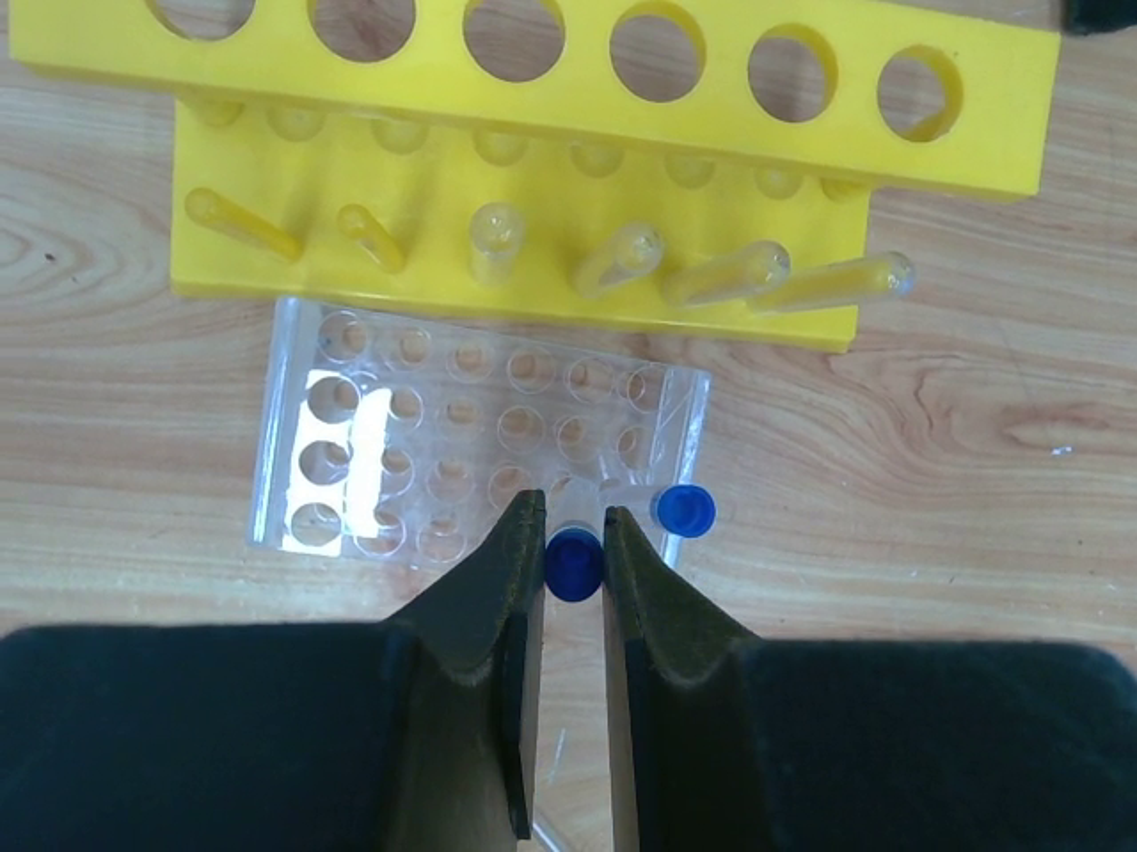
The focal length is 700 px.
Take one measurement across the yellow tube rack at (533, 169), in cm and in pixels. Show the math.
Real span ≈ 24.0 cm
Edges: (174, 175), (1040, 175)
Apparent span = 1040 - 174 = 866 px
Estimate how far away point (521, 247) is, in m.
0.23
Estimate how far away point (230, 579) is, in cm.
23.9
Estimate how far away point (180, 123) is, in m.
0.21
